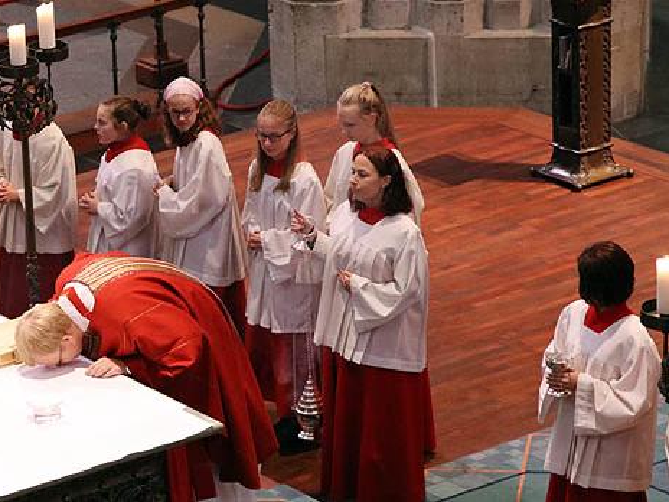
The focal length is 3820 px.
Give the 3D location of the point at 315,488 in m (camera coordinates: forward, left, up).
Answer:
(16.28, 0.08, -1.01)

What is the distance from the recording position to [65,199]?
18.2 meters

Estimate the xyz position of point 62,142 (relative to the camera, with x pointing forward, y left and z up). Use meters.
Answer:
(18.10, 1.29, 0.52)

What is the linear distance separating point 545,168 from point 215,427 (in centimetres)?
1035

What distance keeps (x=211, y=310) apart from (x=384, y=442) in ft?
6.05

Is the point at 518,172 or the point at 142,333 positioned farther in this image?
the point at 518,172

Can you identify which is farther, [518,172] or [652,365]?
[518,172]

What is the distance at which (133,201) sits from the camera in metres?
17.3

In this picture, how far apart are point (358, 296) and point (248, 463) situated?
1.35 m

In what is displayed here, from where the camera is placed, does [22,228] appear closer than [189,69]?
Yes

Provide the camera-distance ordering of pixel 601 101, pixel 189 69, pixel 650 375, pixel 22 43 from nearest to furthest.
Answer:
pixel 650 375 → pixel 22 43 → pixel 601 101 → pixel 189 69

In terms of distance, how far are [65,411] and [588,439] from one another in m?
1.90

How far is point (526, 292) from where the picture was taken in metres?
19.9

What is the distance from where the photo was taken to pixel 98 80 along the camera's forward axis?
27.8 m

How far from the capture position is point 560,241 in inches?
835

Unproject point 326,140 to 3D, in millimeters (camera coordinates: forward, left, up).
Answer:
(24472, 51, 707)

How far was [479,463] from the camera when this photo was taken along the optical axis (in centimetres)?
1645

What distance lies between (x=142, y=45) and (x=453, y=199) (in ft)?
23.3

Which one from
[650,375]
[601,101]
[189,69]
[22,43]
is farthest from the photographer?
[189,69]

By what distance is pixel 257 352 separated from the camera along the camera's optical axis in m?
17.4

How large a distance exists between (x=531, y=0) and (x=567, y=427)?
12.0 m

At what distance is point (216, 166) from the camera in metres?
17.0

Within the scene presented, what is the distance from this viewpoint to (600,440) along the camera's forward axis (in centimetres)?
1363
